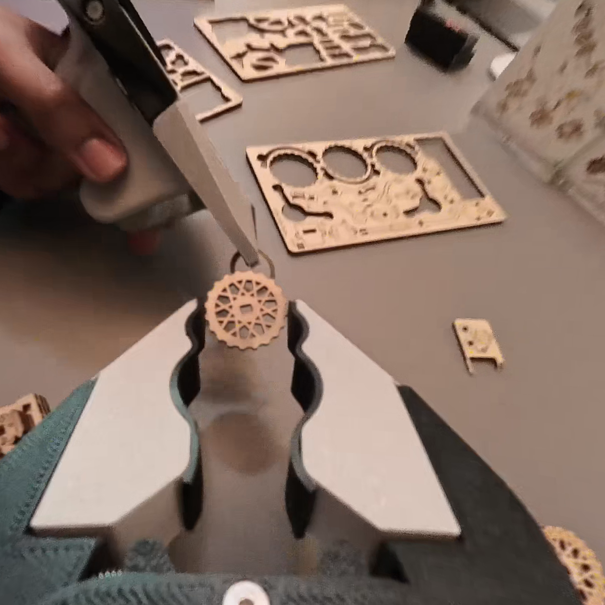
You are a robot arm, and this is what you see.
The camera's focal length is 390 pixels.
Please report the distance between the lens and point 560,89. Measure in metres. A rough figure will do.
Roughly 0.33 m.

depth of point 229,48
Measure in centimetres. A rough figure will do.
Roughly 34 cm.

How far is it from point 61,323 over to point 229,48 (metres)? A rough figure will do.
I'd say 0.28 m.

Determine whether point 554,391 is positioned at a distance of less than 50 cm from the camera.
Yes.

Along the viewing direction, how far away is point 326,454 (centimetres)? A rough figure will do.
That's 7 cm.

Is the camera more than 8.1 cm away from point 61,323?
Yes.

